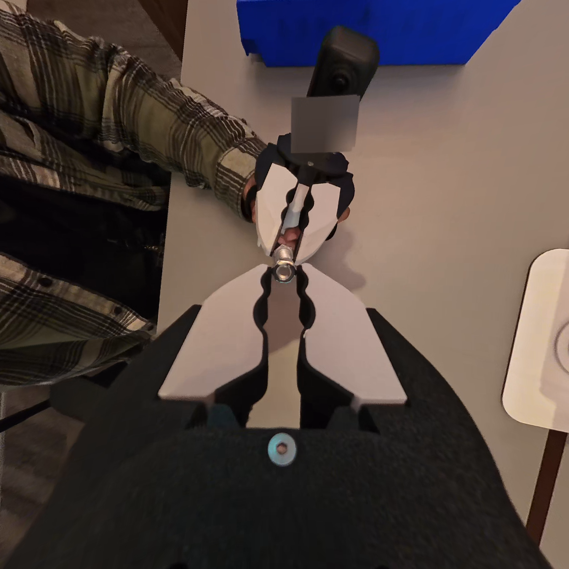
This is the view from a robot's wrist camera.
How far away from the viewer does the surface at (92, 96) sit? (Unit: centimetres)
approximately 29.3 centimetres

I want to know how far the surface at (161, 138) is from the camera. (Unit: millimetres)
approximately 312 millimetres

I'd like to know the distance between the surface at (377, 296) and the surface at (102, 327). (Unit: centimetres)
approximately 41.2 centimetres

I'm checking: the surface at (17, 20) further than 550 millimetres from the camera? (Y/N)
N

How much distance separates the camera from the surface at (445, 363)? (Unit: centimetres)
approximately 32.8 centimetres

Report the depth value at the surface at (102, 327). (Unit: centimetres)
approximately 36.3 centimetres

